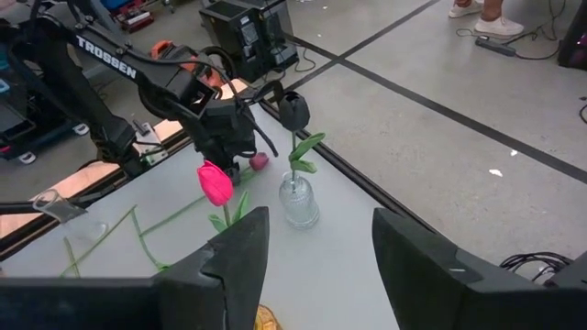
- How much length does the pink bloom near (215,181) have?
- approximately 0.041 meters
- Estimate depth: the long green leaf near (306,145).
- approximately 0.381 meters
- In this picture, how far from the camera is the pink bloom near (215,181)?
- approximately 0.278 meters
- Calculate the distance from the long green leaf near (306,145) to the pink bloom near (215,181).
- approximately 0.143 meters
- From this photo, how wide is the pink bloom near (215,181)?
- approximately 0.026 meters
